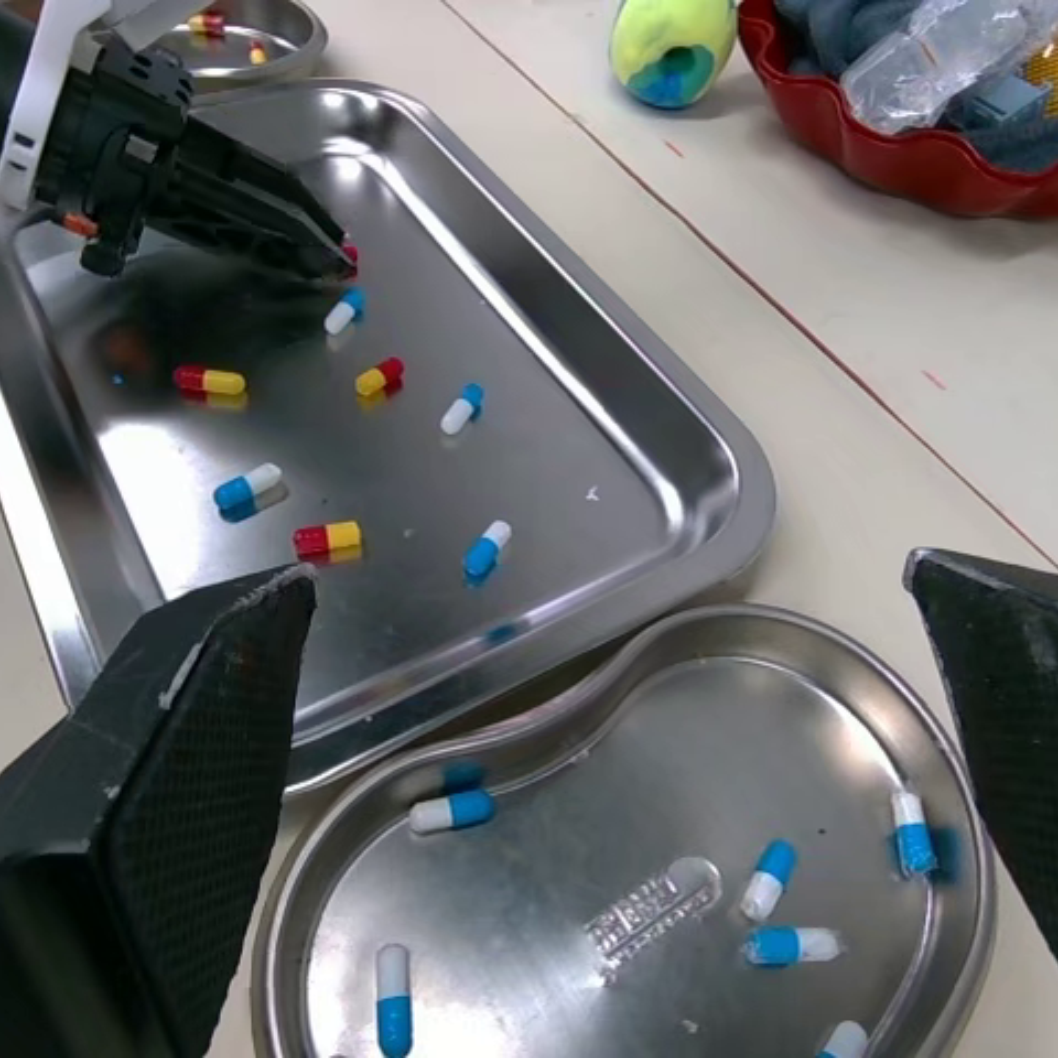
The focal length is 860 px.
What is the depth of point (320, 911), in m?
0.191
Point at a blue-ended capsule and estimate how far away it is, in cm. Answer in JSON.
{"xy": [265, 474], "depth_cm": 27.0}
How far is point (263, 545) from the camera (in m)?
0.258
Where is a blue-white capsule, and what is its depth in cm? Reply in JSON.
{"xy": [776, 865], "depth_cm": 21.1}
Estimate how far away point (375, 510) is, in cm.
27.0
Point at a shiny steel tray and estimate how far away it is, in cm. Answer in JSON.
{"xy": [629, 483], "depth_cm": 28.7}
